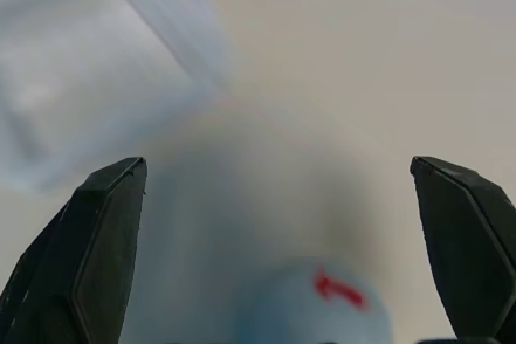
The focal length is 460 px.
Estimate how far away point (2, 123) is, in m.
0.232
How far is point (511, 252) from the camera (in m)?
0.082
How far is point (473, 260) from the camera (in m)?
0.093
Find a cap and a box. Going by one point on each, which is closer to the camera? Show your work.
Cap: pixel (310, 318), depth: about 18.0 cm
Box: pixel (67, 42), depth: about 26.1 cm
Comparison: 18.0 < 26.1
Closer: cap
